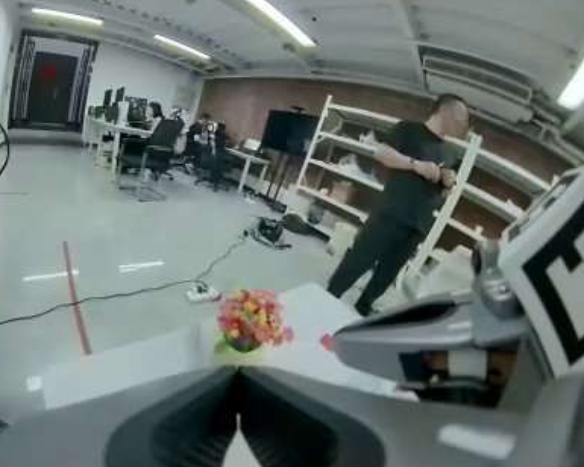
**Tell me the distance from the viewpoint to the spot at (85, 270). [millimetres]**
960

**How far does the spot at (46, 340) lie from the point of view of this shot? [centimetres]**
51.8

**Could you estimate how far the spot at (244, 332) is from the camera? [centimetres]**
38.0

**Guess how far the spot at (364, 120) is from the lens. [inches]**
128.3

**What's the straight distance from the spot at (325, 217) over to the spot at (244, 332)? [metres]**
3.365

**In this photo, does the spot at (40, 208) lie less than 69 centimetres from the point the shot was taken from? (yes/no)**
no

